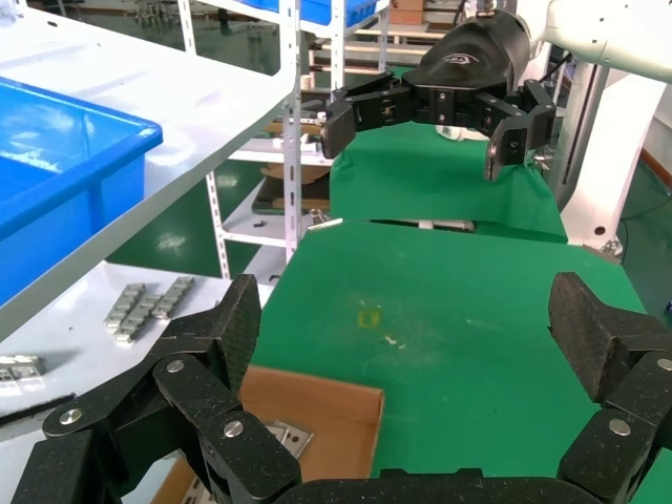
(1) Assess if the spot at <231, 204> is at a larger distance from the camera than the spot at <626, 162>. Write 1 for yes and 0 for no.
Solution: 1
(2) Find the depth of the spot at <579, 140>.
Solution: around 1.7 meters
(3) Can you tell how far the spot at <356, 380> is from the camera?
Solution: around 0.6 meters
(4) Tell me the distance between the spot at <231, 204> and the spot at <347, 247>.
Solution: around 1.8 meters
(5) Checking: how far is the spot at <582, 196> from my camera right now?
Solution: around 1.8 meters
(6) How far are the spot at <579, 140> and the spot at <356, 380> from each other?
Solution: around 1.6 meters
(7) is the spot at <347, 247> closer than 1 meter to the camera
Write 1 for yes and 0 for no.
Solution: 1
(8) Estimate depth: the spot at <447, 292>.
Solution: around 0.7 meters
